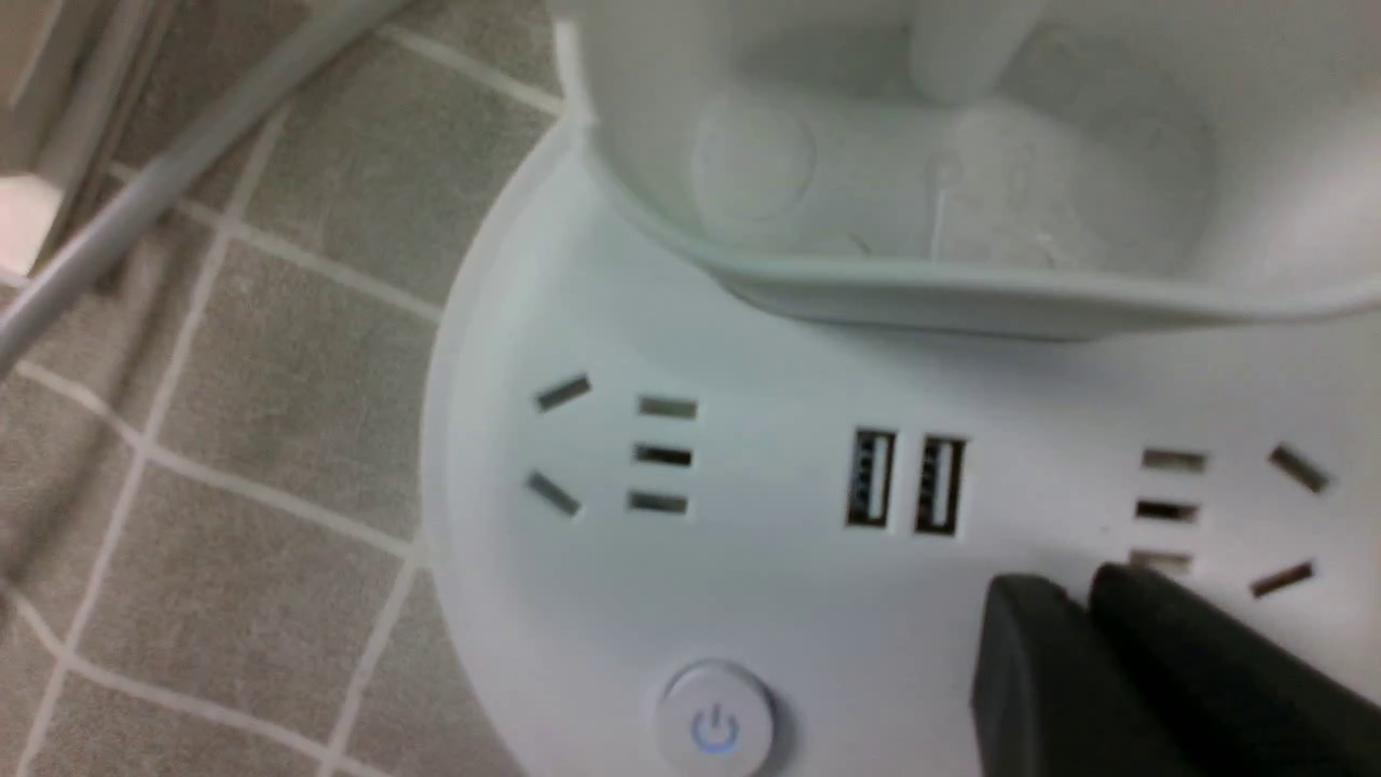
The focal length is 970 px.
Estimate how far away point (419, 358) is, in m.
0.15
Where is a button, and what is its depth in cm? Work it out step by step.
Location: (716, 705)
Endpoints: (657, 718), (773, 718)
Span in pixels = 773 - 657 = 116 px
True span ~ 1.4 cm
Distance = focal length * true span / span in pixels = 970 * 1.4 / 116 = 11.7 cm
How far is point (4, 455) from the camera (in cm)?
15.6
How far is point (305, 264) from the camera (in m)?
0.15
